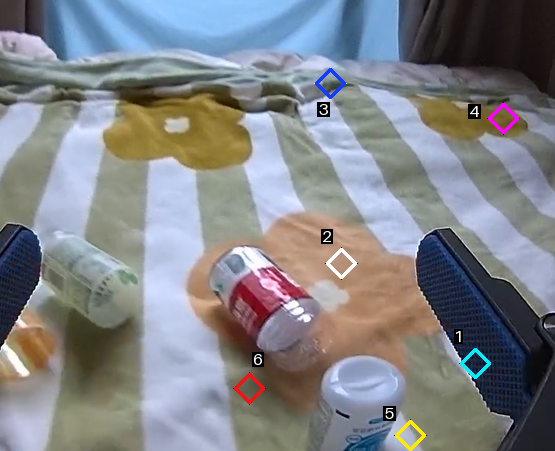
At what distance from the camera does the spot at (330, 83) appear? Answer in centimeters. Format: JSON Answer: {"value_cm": 92.1}
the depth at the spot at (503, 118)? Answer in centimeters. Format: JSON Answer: {"value_cm": 83.7}
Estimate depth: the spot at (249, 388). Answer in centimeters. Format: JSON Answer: {"value_cm": 36.8}
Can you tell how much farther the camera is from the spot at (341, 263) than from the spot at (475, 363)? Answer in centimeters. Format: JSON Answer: {"value_cm": 44.2}
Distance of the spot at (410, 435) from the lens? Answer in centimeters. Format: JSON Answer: {"value_cm": 33.2}
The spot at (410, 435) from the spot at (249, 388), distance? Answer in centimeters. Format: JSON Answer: {"value_cm": 14.0}
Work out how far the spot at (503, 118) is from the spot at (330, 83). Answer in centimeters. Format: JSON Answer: {"value_cm": 38.2}
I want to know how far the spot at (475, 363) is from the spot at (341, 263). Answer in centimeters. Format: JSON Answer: {"value_cm": 44.4}
